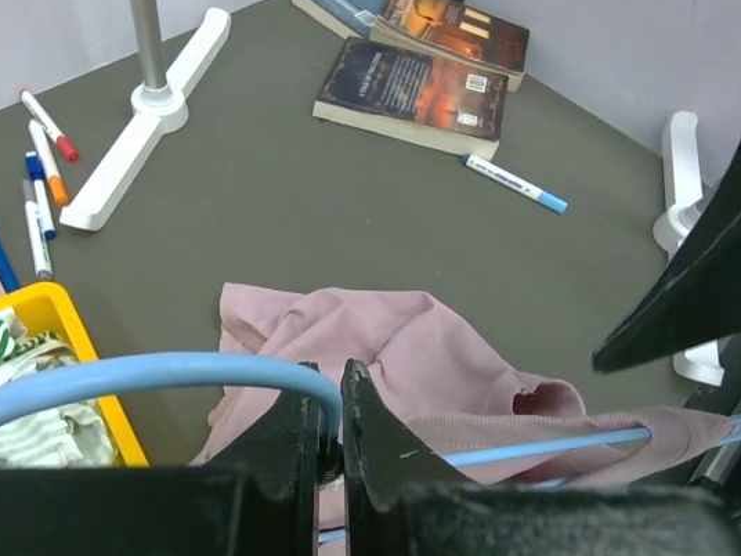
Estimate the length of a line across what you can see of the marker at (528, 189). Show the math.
Actual size ≈ 12.0 cm
Opposite edges: (465, 157), (565, 208)
Size in the image = √((565 - 465)² + (208 - 157)²) = 112 px
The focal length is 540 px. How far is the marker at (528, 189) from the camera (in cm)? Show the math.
Distance from the camera = focal length × actual size / size in the image = 540 × 12.0 / 112 = 57.9 cm
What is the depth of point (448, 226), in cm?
55.6
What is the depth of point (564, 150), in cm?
63.6
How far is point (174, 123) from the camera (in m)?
0.589
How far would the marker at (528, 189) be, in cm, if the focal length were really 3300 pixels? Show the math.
Distance from the camera = focal length × actual size / size in the image = 3300 × 12.0 / 112 = 353.6 cm
